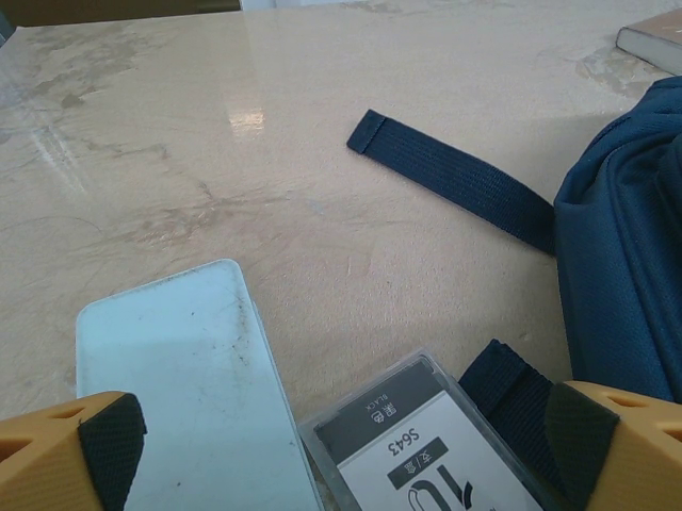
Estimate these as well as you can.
tcp to the pale glassy slab located at [176, 382] along the approach axis, how far
3.4 cm
Left of the end effector or right of it, where's the pale glassy slab located at [176, 382]?
left
